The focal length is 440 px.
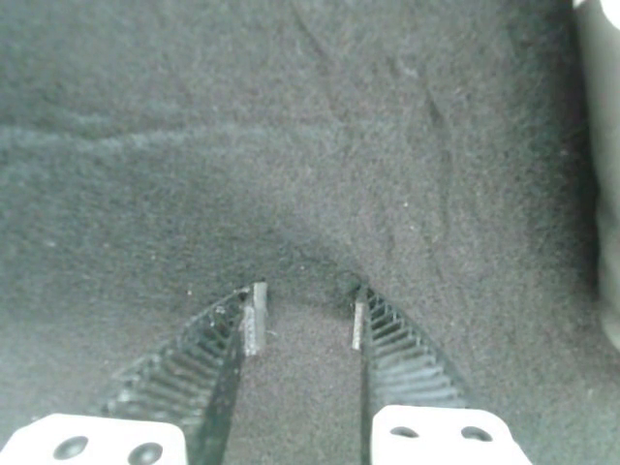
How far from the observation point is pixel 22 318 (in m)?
0.165

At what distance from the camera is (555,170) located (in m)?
0.154

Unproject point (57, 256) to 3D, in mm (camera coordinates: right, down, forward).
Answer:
(-93, 9, 162)

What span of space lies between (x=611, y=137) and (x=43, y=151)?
191 millimetres

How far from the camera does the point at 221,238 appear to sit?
0.161 meters

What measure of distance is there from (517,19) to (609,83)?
0.037m

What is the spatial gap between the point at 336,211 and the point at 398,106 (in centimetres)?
4.3

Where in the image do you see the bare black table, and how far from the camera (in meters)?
(321, 136), 0.156 meters

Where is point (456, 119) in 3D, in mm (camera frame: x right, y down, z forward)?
(51, -40, 153)

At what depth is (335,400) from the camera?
170mm

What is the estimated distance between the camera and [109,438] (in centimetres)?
7.2

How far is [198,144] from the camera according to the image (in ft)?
0.513

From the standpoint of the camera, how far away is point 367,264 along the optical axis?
6.30 inches

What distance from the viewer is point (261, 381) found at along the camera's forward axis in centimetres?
17.0

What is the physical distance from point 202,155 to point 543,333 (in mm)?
140
